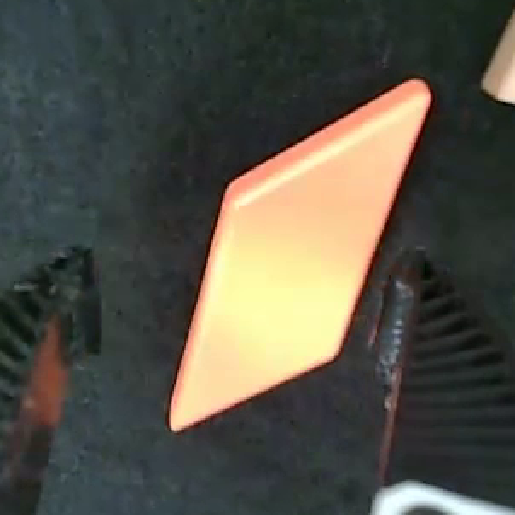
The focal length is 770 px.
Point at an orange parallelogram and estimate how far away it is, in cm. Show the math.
Location: (302, 217)
Edges: (217, 226), (364, 280)
Apparent size = √((364 − 217)² + (280 − 226)²) = 157 px
True size ≈ 2.6 cm
Depth = focal length × true size ÷ apparent size = 770 × 2.6 ÷ 157 = 12.8 cm
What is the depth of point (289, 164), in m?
0.124
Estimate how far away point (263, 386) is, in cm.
13.9
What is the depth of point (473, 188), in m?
0.130
